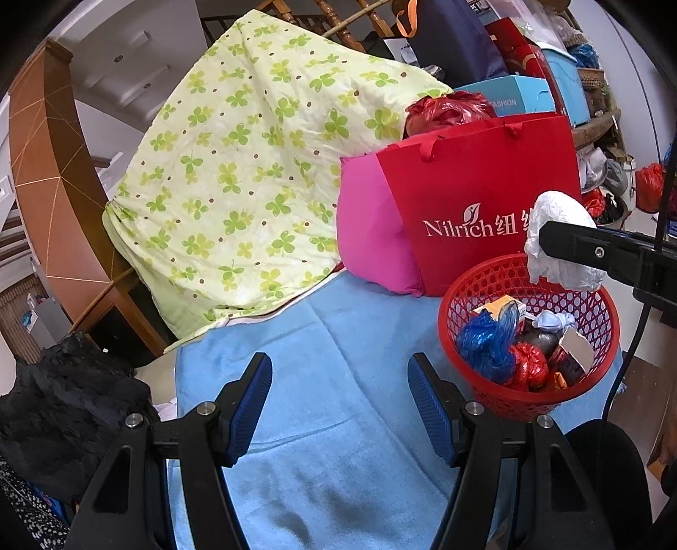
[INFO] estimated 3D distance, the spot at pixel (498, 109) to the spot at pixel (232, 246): 105.3 cm
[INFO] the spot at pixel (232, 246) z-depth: 100.5 cm
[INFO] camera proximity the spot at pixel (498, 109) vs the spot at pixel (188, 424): the spot at pixel (188, 424)
